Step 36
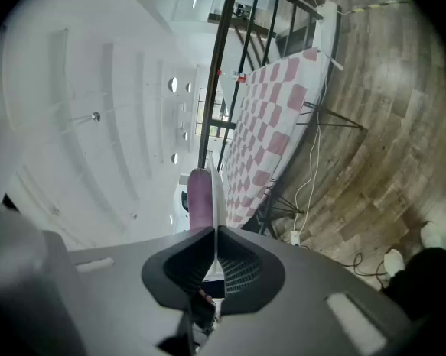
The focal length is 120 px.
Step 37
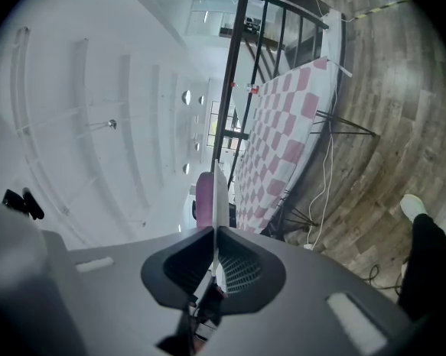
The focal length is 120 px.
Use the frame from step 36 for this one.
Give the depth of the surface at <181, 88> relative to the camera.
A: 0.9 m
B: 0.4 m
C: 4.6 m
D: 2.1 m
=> C
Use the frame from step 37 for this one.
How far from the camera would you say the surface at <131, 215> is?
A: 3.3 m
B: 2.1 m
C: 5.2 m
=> A
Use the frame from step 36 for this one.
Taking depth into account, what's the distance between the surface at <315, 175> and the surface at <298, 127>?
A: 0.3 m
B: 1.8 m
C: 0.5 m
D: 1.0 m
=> C
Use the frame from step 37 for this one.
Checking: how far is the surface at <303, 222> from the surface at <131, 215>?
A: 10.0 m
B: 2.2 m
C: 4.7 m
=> C
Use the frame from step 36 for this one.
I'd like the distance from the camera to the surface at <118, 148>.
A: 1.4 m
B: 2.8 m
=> B
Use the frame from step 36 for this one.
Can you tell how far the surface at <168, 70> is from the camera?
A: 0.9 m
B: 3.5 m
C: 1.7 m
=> B
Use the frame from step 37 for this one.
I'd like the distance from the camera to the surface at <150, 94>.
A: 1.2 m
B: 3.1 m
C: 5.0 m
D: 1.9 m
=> B
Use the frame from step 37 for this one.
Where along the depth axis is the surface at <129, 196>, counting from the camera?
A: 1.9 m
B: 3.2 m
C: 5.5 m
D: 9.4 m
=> B
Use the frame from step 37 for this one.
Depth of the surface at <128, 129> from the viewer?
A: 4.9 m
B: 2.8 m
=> B
